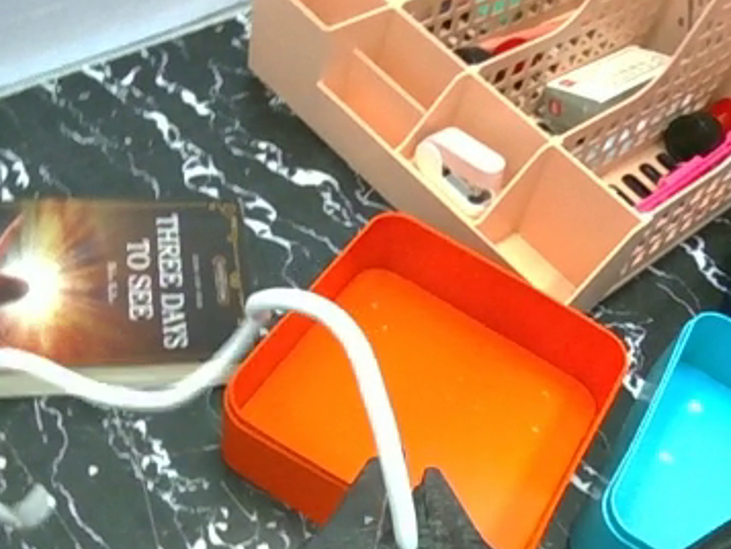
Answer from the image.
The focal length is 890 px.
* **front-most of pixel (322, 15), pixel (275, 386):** Pixel (275, 386)
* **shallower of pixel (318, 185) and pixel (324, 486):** Pixel (324, 486)
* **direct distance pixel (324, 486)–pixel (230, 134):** 31.0 cm
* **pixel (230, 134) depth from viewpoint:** 67.0 cm
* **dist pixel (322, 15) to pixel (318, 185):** 14.0 cm
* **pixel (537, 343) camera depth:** 57.5 cm
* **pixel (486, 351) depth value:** 57.9 cm
